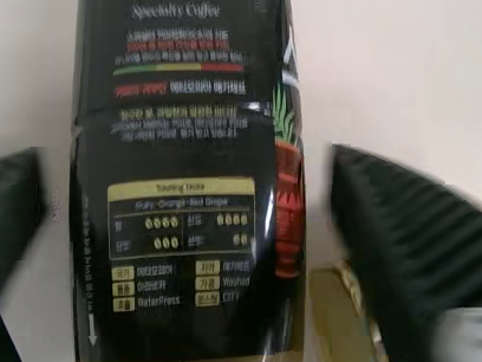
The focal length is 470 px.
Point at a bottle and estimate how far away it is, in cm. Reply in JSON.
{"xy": [188, 188], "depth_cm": 9.0}
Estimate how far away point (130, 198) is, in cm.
9.0
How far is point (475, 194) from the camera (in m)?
0.207
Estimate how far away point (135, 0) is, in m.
0.098
